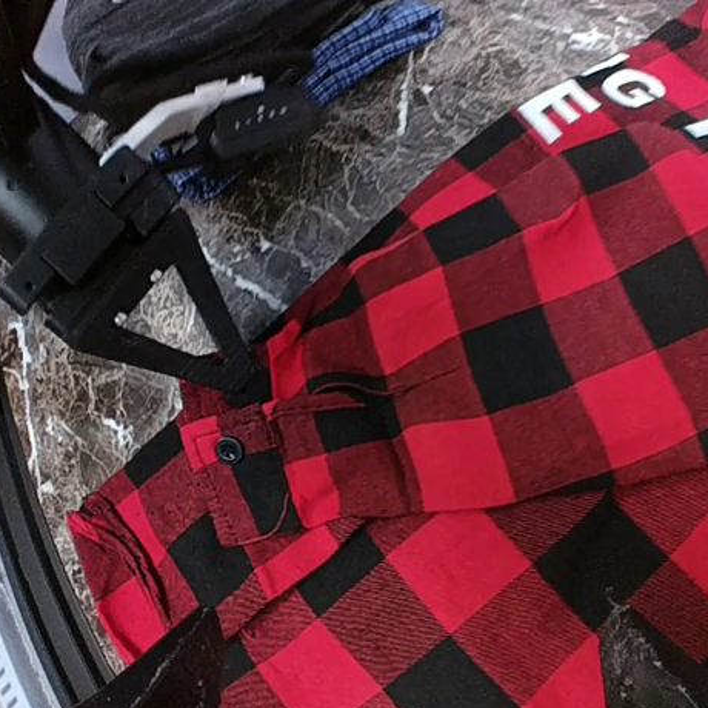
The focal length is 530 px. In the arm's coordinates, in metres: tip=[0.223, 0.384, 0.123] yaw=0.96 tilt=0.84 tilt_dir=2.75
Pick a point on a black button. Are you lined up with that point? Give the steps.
Black button: pixel (228, 450)
Going straight down, the gripper lands at: (477, 603)
Gap right in the picture ≈ -0.103 m
Gap up in the picture ≈ 0.061 m
Picture right, in the arm's axes = (cos(yaw), sin(yaw)) = (cos(0.96), sin(0.96)) = (0.574, 0.819)
Picture up, in the arm's axes = (-sin(yaw), cos(yaw)) = (-0.819, 0.574)
Move = gap right * picture right + gap up * picture up = -0.103 * (0.574, 0.819) + 0.061 * (-0.819, 0.574) = (-0.109, -0.049) m
New position = tip + move = (0.223, 0.384) + (-0.109, -0.049) = (0.114, 0.335) m
Length of the move = sqrt((-0.109)^2 + (-0.049)^2) = 0.120 m
Lined up (within 0.02 m)? 0.120 >= 0.02, so no
